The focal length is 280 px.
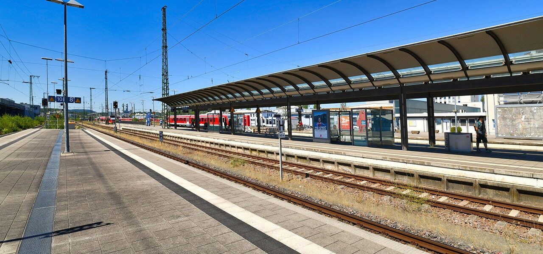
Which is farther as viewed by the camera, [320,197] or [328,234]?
[320,197]

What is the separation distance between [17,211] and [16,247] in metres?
2.64

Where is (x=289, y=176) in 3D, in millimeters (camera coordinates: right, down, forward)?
(781, 2192, 12461)

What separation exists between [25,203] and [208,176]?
18.5 feet

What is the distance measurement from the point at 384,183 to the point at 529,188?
3.87 meters

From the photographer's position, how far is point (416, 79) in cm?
1591

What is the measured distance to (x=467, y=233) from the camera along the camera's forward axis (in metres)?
6.00

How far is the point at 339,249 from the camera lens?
194 inches

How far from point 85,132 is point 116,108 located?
47.7 feet

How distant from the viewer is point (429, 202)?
26.8 feet

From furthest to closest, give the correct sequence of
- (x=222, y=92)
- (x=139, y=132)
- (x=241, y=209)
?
(x=139, y=132)
(x=222, y=92)
(x=241, y=209)

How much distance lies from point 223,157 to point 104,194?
10067 millimetres

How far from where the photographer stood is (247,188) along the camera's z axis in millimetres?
9492

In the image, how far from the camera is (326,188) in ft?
33.2

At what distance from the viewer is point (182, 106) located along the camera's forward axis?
46.5m

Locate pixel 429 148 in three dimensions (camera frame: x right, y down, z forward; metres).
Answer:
(10.16, 1.38, 18.06)

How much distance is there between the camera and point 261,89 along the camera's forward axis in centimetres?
2653

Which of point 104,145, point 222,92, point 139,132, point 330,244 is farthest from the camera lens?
point 139,132

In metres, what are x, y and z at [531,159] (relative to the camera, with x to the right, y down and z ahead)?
(11.74, 1.48, 12.67)

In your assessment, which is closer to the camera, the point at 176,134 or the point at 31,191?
the point at 31,191

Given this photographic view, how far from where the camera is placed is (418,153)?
608 inches

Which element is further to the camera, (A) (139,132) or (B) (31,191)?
(A) (139,132)

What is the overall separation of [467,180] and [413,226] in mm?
4364
